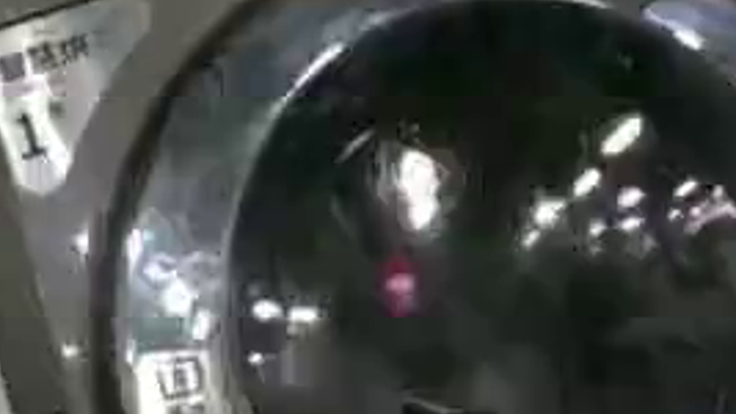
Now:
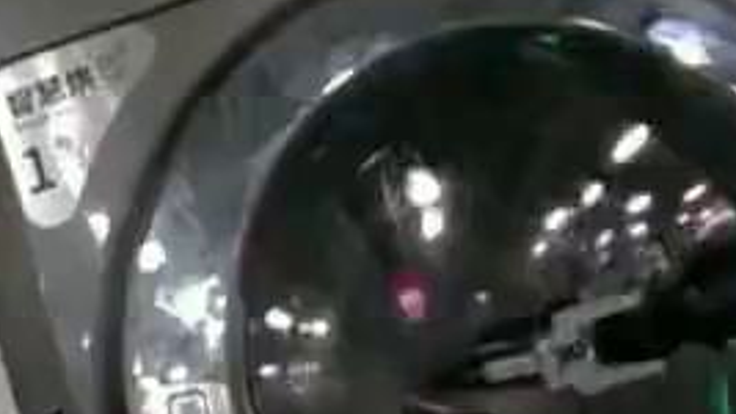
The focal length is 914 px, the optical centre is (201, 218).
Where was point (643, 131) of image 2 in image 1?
[638, 119]
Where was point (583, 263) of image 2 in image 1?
[575, 257]
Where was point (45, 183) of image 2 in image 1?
[36, 150]
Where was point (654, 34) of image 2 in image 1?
[651, 14]
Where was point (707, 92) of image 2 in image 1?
[706, 77]
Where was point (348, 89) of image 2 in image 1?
[343, 62]
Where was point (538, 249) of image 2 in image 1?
[530, 241]
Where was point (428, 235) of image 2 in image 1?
[420, 222]
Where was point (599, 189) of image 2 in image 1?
[593, 179]
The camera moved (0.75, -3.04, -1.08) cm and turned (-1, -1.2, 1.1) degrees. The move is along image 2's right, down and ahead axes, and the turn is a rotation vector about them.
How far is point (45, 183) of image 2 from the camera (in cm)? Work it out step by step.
Match in image 1: (36, 150)
Lens distortion: small
Corrected for the turn = (36, 150) rotated by (1, 1.2, -1.1) degrees = (54, 137)
Parallax in y = 137 - 183 = -46 px
Pixels from centre = 137 - 218 = -81 px
Depth = (focal length · move down - pixels from centre · move ahead) / parallax = (914 · (-3.04) - (-81) · (-1.08)) / (-46) = (-2778.56 - 87.48) / (-46) = -2866.04 / (-46) = 62.3 cm
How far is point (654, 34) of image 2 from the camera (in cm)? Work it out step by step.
Match in image 1: (651, 14)
Lens distortion: small
Corrected for the turn = (651, 14) rotated by (1, 1.2, -1.1) degrees = (673, -14)
Parallax in y = -14 - 34 = -48 px
Pixels from centre = -14 - 218 = -232 px
Depth = (focal length · move down - pixels from centre · move ahead) / parallax = (914 · (-3.04) - (-232) · (-1.08)) / (-48) = (-2778.56 - 250.56) / (-48) = -3029.12 / (-48) = 63.1 cm
